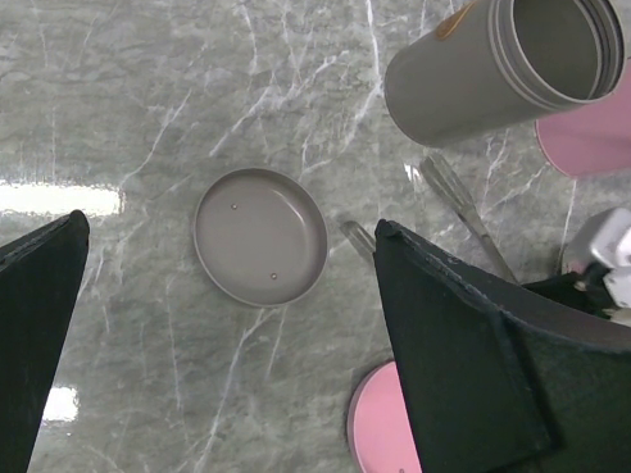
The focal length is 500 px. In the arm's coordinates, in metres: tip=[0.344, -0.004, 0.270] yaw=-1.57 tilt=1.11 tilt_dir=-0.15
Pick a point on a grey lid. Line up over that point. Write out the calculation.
Grey lid: pixel (260, 236)
Where the gripper would land: (143, 254)
Gap right in the picture ~ 0.094 m
Gap up in the picture ~ 0.017 m
Picture right, in the arm's axes = (cos(yaw), sin(yaw)) = (cos(-1.57), sin(-1.57)) = (0.001, -1.000)
Picture up, in the arm's axes = (-sin(yaw), cos(yaw)) = (1.000, 0.001)
Move = gap right * picture right + gap up * picture up = 0.094 * (0.001, -1.000) + 0.017 * (1.000, 0.001) = (0.017, -0.094) m
Target = tip + move = (0.344, -0.004) + (0.017, -0.094) = (0.361, -0.098) m
Length of the move = sqrt(0.017**2 + (-0.094)**2) = 0.096 m
Lined up to begin with (within 0.02 m)? 0.096 >= 0.02, so no
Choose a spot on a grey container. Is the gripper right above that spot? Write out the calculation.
Grey container: pixel (477, 69)
Where the gripper would land: (143, 254)
Gap right in the picture ~ 0.219 m
Gap up in the picture ~ 0.134 m
Picture right, in the arm's axes = (cos(yaw), sin(yaw)) = (cos(-1.57), sin(-1.57)) = (0.001, -1.000)
Picture up, in the arm's axes = (-sin(yaw), cos(yaw)) = (1.000, 0.001)
Move = gap right * picture right + gap up * picture up = 0.219 * (0.001, -1.000) + 0.134 * (1.000, 0.001) = (0.134, -0.219) m
Target = tip + move = (0.344, -0.004) + (0.134, -0.219) = (0.478, -0.223) m
Length of the move = sqrt(0.134**2 + (-0.219)**2) = 0.257 m
Lined up (within 0.02 m)? 0.257 >= 0.02, so no
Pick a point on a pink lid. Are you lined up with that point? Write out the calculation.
Pink lid: pixel (381, 440)
Where the gripper would land: (143, 254)
Gap right in the picture ~ 0.201 m
Gap up in the picture ~ -0.147 m
Picture right, in the arm's axes = (cos(yaw), sin(yaw)) = (cos(-1.57), sin(-1.57)) = (0.001, -1.000)
Picture up, in the arm's axes = (-sin(yaw), cos(yaw)) = (1.000, 0.001)
Move = gap right * picture right + gap up * picture up = 0.201 * (0.001, -1.000) + (-0.147) * (1.000, 0.001) = (-0.147, -0.201) m
Target = tip + move = (0.344, -0.004) + (-0.147, -0.201) = (0.197, -0.205) m
Length of the move = sqrt((-0.147)**2 + (-0.201)**2) = 0.249 m
Lined up (within 0.02 m)? 0.249 >= 0.02, so no
